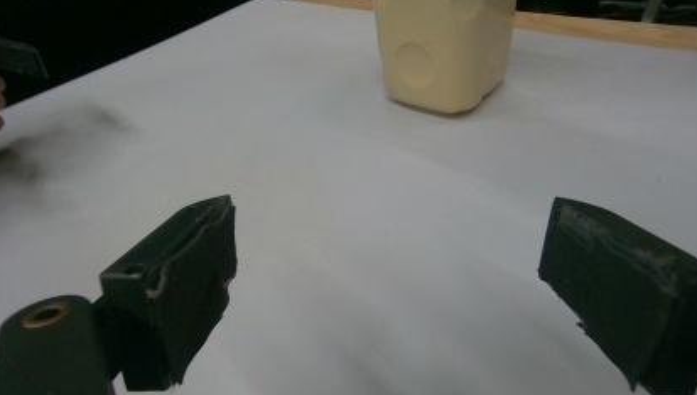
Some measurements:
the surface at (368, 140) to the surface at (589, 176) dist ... 14.6 centimetres
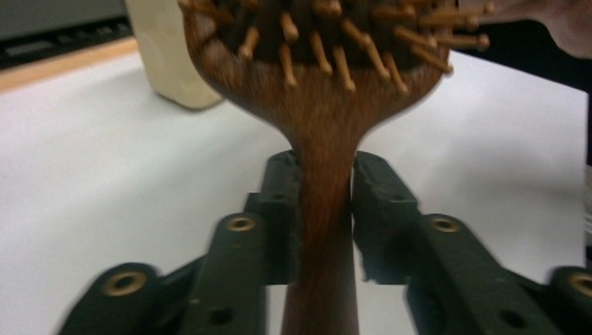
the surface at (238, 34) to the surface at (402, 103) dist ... 5.5 centimetres
